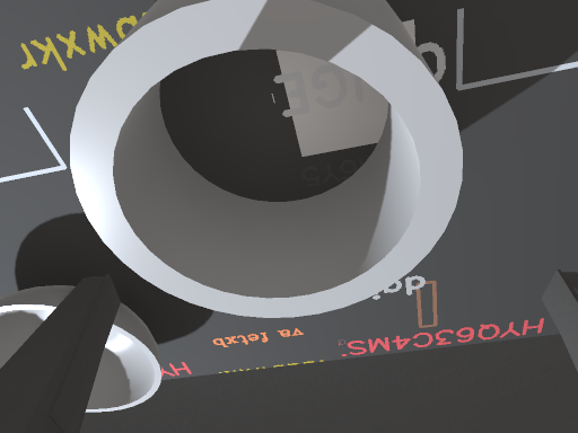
Answer this for the image: pixel column 77, row 81 closer to the camera than the bowl at column 120, row 358?
(A) No (B) Yes
=> B
Which sits in front relative to the camera, pixel column 169, row 34 or pixel column 541, row 305?
(A) pixel column 169, row 34 (B) pixel column 541, row 305
=> A
Identify whichever of pixel column 388, row 277 and pixel column 340, row 3 lies farther from the camera.
(A) pixel column 340, row 3 (B) pixel column 388, row 277
=> B
How far away does pixel column 361, row 34 sit from the point where this was shot?
(A) 121mm (B) 86mm
=> B
